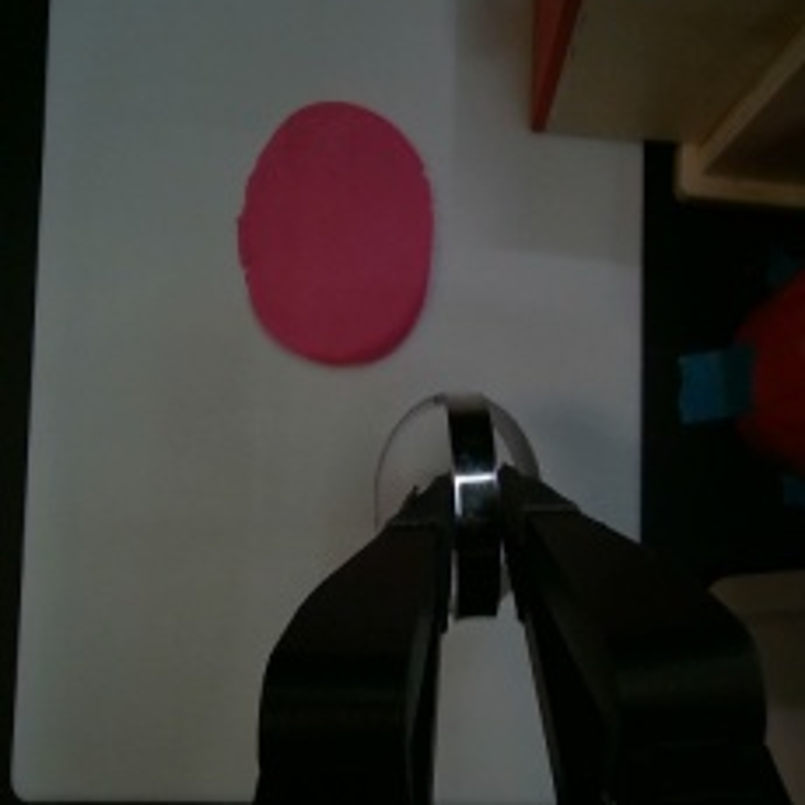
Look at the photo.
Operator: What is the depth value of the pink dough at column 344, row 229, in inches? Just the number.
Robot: 9.4
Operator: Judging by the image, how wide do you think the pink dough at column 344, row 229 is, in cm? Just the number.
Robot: 8.5
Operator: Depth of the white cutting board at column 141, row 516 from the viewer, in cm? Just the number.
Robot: 23.7
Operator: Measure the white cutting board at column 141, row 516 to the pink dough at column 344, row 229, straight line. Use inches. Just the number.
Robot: 5.1
